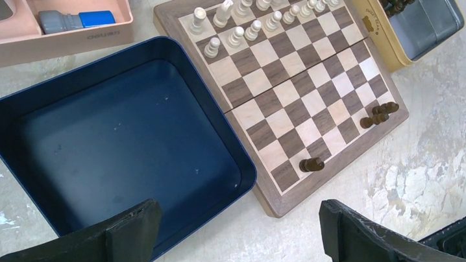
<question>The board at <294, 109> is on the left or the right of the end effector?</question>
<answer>From what I can see, right.</answer>
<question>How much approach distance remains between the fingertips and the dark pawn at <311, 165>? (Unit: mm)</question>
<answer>Something like 143 mm.</answer>
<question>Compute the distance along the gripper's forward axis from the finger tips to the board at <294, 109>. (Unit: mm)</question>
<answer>About 212 mm.</answer>
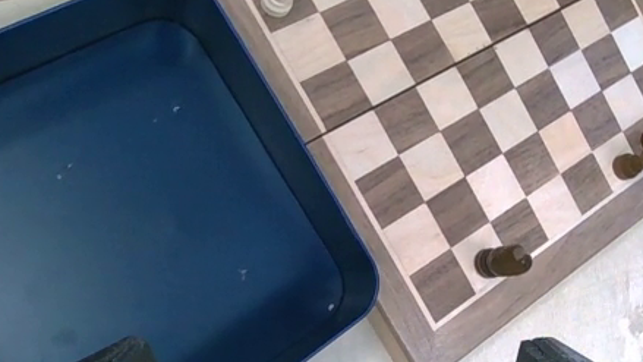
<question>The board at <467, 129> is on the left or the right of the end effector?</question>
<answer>From what I can see, right.</answer>
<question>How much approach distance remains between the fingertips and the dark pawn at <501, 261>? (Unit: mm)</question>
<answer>Something like 143 mm.</answer>
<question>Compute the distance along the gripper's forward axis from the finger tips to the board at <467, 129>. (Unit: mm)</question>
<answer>About 214 mm.</answer>
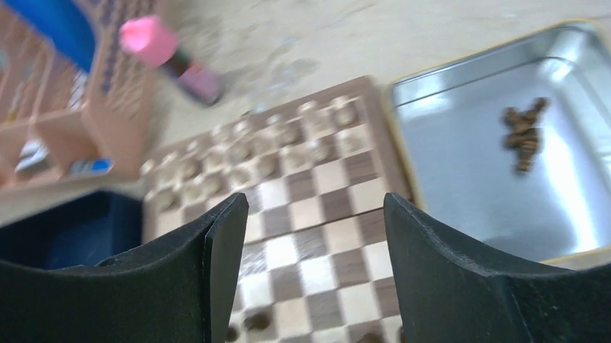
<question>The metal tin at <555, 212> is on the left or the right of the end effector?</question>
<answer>From what I can see, right.</answer>
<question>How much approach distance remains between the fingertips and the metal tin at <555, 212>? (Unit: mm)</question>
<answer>Something like 61 mm.</answer>
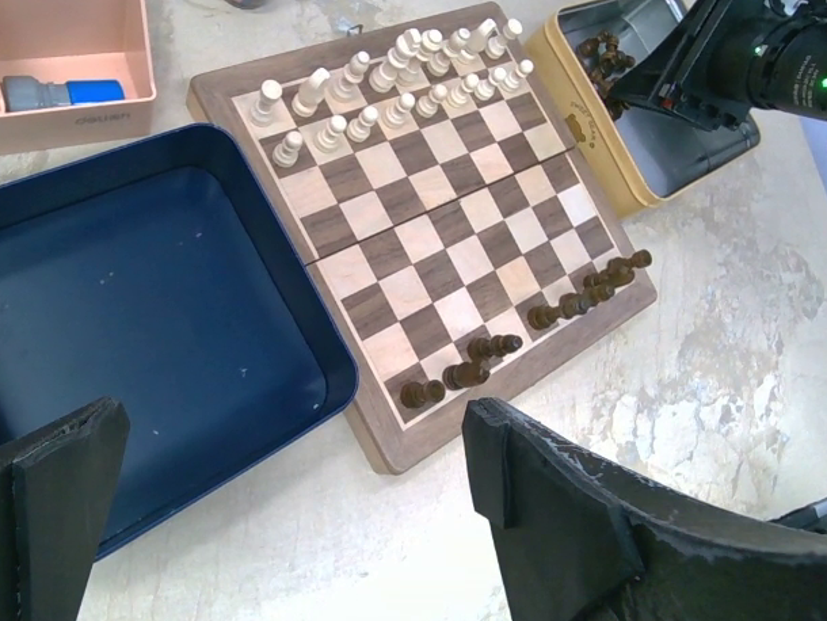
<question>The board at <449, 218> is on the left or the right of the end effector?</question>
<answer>From what I can see, right.</answer>
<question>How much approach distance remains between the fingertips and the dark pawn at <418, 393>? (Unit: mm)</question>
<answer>Something like 127 mm.</answer>
